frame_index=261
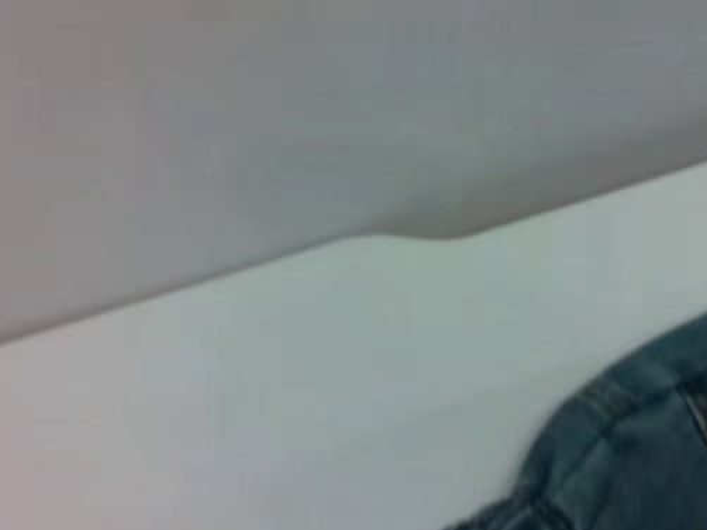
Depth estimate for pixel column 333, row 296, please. Approximately 39.7 cm
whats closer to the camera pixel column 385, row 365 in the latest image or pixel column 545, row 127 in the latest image Pixel column 385, row 365 in the latest image
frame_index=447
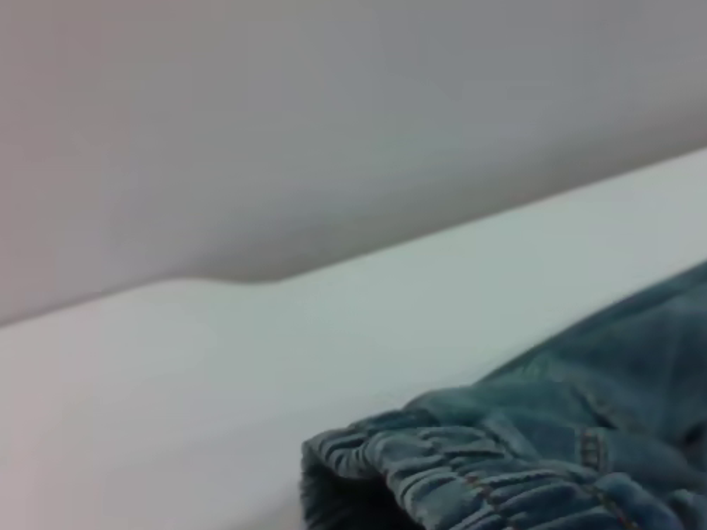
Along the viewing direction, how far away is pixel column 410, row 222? Approximately 45.9 cm
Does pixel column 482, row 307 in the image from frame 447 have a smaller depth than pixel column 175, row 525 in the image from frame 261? No
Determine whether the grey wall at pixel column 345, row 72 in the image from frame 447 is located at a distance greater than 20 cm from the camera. Yes
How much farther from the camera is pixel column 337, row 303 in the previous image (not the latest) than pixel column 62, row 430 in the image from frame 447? 5.2 cm
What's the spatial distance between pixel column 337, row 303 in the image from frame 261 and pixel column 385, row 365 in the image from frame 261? Approximately 4.8 cm
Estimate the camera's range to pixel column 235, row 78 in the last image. Approximately 36.3 cm
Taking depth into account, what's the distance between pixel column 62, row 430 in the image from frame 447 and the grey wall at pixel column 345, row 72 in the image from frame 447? Approximately 19.1 cm
